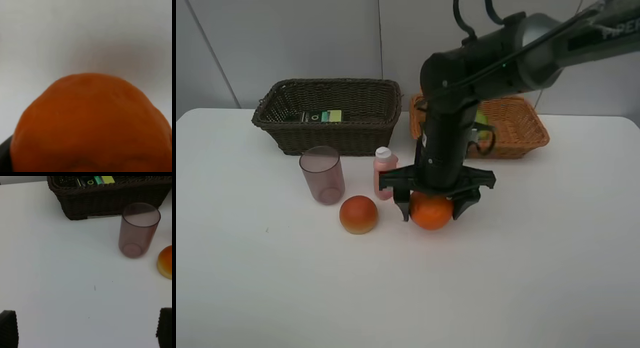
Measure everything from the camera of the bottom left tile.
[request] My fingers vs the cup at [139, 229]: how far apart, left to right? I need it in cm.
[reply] Right: 10.7 cm
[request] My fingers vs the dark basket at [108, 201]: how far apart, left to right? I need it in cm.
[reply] Right: 7.2 cm
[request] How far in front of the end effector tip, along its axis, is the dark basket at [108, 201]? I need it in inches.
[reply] About 14.6 in
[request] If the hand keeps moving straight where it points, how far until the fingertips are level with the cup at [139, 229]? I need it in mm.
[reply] About 234 mm
